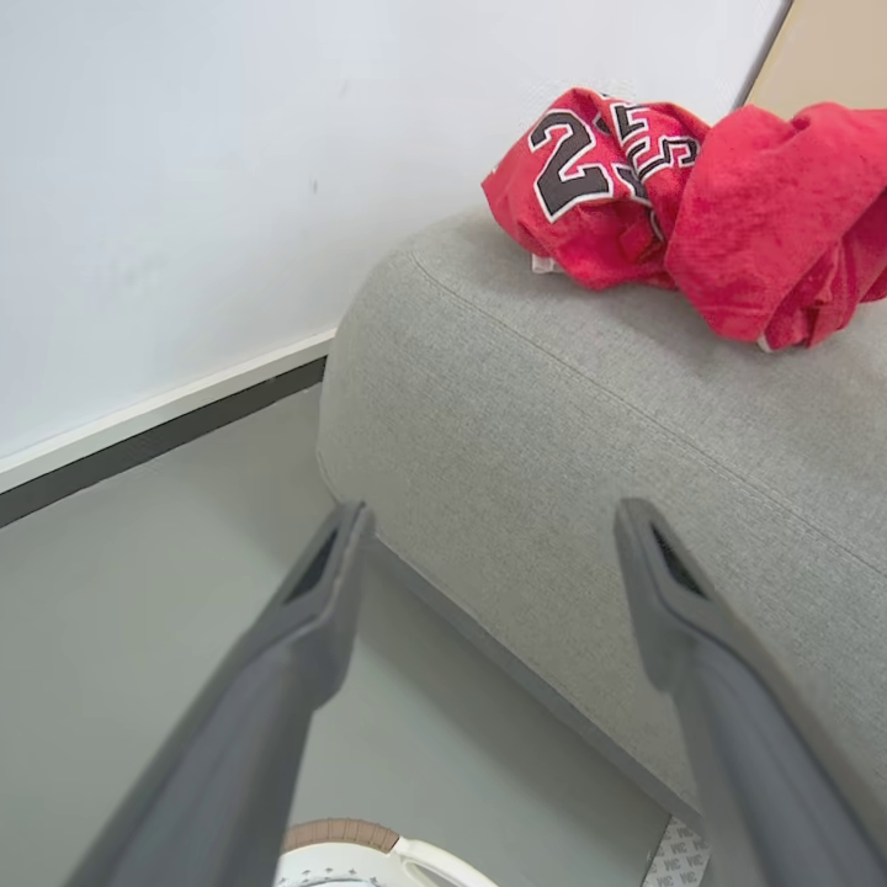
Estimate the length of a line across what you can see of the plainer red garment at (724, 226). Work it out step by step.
Actual span ≈ 12.8 cm
Opposite edges: (718, 333), (731, 113)
Span in the image = √((731 − 718)² + (333 − 113)²) = 220 px
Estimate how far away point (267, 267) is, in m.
0.61
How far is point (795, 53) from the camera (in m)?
1.18
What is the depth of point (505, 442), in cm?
37.7
